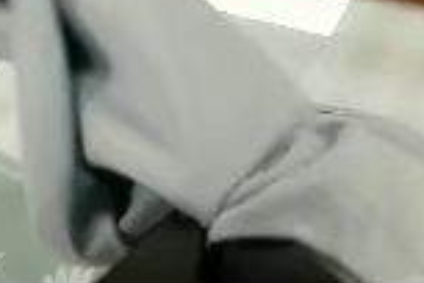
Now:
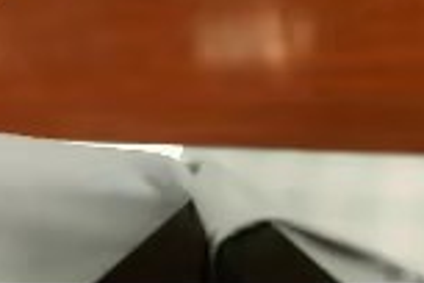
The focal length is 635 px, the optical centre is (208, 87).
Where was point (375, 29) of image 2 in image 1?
out of view
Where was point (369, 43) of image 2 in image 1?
out of view
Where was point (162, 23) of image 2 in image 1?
out of view
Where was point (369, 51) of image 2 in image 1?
out of view
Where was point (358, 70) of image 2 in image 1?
out of view
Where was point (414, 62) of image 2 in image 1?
out of view
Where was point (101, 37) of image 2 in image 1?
out of view
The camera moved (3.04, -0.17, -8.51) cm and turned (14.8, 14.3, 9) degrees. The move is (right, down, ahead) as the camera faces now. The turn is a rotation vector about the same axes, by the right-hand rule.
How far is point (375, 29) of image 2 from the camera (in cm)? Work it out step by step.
Same point in image 1: out of view, so can't triangulate
Estimated depth ≈ 82.2 cm
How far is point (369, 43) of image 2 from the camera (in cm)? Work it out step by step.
Same point in image 1: out of view, so can't triangulate
Estimated depth ≈ 80.9 cm
